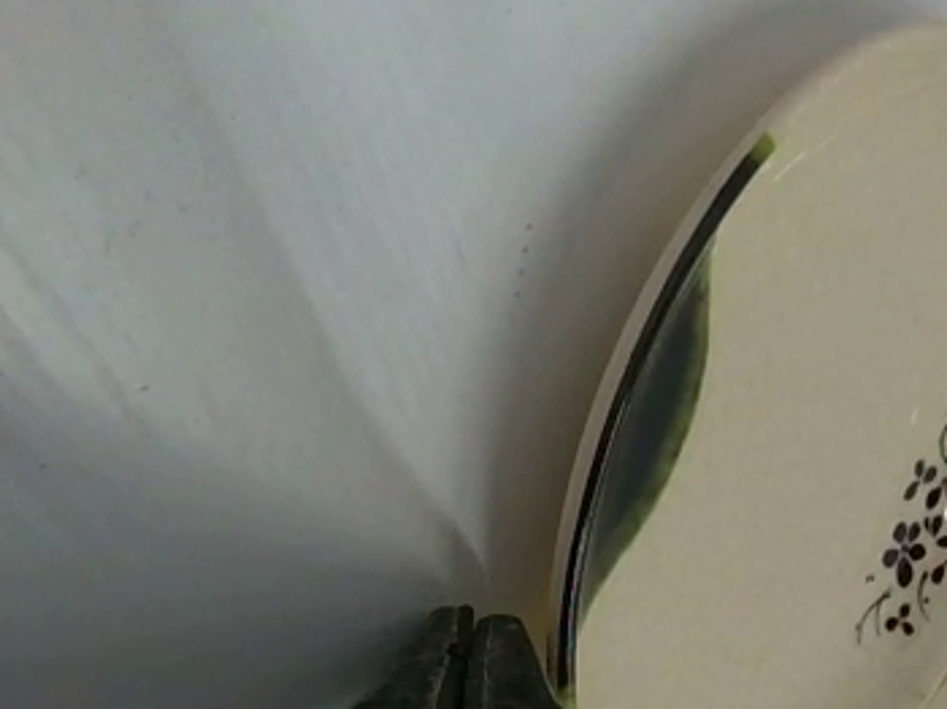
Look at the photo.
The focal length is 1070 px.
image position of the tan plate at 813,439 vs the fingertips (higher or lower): higher
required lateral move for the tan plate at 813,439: right
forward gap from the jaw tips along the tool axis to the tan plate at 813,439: 5.3 cm
